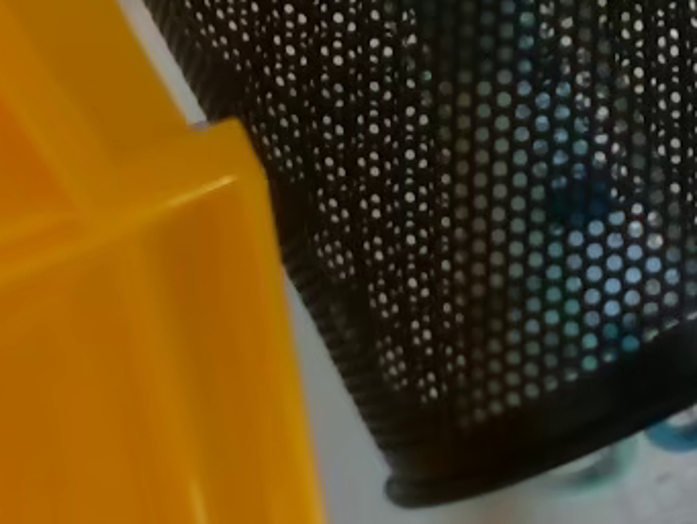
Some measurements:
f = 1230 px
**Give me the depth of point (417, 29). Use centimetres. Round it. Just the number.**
14

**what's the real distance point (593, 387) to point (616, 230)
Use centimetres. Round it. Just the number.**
2

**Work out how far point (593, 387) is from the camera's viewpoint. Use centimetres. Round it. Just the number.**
14

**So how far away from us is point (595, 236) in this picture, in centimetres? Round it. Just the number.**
14

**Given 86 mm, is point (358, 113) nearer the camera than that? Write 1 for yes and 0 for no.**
0

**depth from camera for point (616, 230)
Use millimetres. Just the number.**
141

